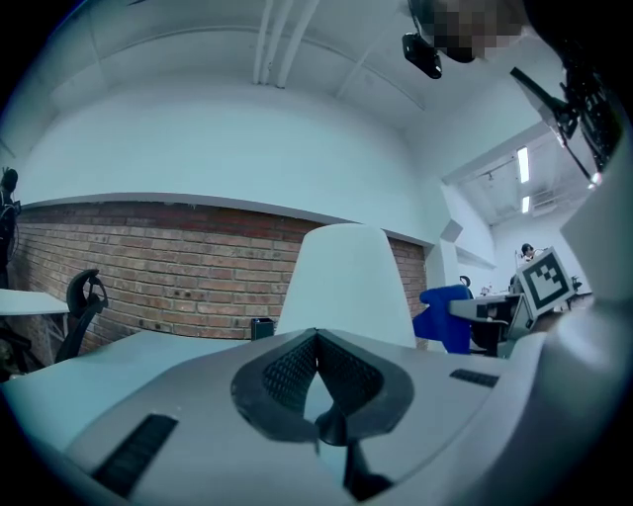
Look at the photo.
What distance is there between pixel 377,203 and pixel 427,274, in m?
Around 0.942 m
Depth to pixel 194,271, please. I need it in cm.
Around 62.8 cm
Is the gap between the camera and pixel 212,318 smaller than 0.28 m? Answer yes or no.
No
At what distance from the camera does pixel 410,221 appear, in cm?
Around 115.5 cm
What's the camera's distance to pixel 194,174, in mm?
Around 582 mm
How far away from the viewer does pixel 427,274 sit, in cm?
Around 130.4 cm
